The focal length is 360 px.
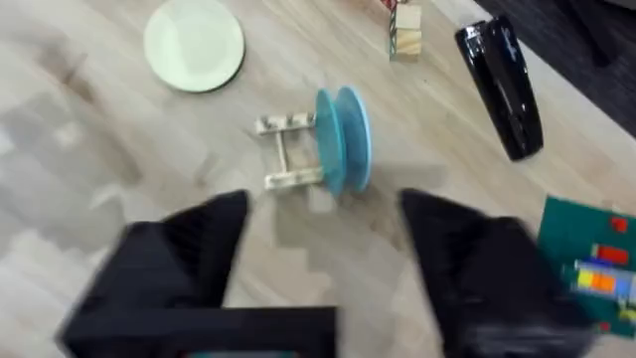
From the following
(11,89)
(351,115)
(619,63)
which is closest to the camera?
(351,115)

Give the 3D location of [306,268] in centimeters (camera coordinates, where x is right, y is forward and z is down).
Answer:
(-2.0, 45.0, 11.7)

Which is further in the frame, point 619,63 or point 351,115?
point 619,63

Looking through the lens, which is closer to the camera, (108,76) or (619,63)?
(108,76)

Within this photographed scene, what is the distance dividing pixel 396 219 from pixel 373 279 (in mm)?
81

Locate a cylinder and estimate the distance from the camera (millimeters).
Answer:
(501, 89), 437 millimeters

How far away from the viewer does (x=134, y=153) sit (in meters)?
0.434

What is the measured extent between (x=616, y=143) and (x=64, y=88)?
699 mm

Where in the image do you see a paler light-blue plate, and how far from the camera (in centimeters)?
(356,136), 34.9 centimeters

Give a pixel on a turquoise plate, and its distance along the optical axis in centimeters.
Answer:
(328, 139), 36.5 centimeters

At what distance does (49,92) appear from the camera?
0.427 meters

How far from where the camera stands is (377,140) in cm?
45.6

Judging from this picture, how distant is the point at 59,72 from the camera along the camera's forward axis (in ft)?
1.401

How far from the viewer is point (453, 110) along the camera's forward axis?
0.463 metres

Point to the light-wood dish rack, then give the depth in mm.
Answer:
(289, 151), 448 mm

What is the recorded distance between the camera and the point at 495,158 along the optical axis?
46.8 centimetres

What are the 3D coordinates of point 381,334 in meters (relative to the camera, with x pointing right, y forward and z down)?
(0.074, 0.457, 0.203)

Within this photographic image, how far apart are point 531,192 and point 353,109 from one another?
0.282 metres

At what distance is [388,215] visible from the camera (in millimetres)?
457

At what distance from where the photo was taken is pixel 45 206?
1.403 feet

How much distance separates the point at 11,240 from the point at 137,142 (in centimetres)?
18.4
